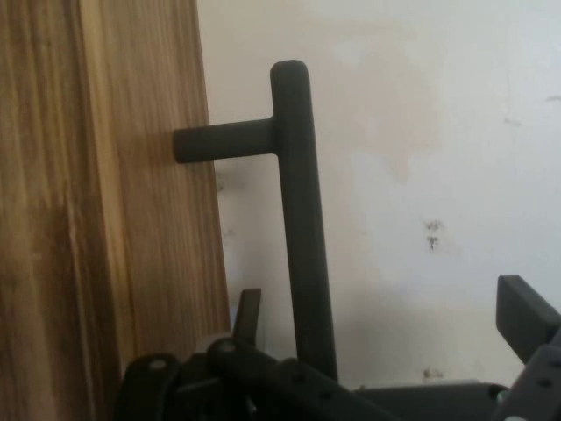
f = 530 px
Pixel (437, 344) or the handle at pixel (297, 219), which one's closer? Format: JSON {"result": "handle at pixel (297, 219)"}
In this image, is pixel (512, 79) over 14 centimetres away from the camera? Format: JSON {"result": true}
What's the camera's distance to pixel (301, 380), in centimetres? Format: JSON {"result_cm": 10.6}
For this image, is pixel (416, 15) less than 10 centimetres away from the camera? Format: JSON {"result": false}
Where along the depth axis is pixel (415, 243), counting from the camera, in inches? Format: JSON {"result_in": 11.0}
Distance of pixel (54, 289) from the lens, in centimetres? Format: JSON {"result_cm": 14.5}
